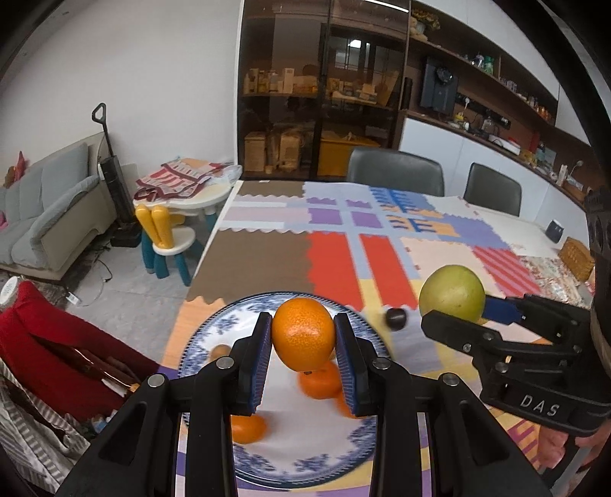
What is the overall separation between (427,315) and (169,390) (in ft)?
0.467

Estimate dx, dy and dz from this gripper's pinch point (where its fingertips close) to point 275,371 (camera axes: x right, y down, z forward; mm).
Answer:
(-27, 77, 86)

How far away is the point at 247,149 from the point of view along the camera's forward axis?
117.8 centimetres

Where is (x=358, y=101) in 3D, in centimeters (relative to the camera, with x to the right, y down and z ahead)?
(28.7, -82.5, 99.6)

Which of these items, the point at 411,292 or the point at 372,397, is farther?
the point at 411,292

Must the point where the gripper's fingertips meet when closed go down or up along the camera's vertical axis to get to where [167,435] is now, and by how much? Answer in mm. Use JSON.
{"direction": "down", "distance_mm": 19}

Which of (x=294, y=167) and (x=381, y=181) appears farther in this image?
(x=294, y=167)

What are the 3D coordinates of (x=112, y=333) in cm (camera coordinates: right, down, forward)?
(-101.6, 39.4, 90.4)

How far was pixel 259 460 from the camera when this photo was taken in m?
0.139

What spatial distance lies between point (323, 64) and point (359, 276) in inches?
42.92

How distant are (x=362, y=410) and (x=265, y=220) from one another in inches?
16.25

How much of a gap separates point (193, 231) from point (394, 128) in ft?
4.091

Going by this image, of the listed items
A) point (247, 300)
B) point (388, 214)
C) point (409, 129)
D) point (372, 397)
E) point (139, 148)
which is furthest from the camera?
point (139, 148)

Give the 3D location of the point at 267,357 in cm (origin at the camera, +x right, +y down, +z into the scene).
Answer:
(-1.6, 4.4, 10.0)

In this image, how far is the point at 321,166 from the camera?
1.202 metres

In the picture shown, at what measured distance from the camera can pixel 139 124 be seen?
115.7 centimetres

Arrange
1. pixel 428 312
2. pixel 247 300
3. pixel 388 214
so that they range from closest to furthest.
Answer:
pixel 428 312 → pixel 247 300 → pixel 388 214

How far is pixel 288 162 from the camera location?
4.161ft

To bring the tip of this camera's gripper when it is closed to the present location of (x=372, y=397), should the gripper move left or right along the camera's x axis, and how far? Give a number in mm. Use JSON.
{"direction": "right", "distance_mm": 24}

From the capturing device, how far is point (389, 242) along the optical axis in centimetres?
42.0

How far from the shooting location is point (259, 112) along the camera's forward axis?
3.696ft

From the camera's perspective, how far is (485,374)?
0.077m

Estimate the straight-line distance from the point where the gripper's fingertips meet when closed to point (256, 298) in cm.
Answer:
15.7

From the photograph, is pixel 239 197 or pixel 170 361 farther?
pixel 239 197

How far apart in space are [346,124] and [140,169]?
4.978ft

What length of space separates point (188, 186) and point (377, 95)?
3.760 ft

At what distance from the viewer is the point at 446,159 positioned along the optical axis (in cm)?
103.7
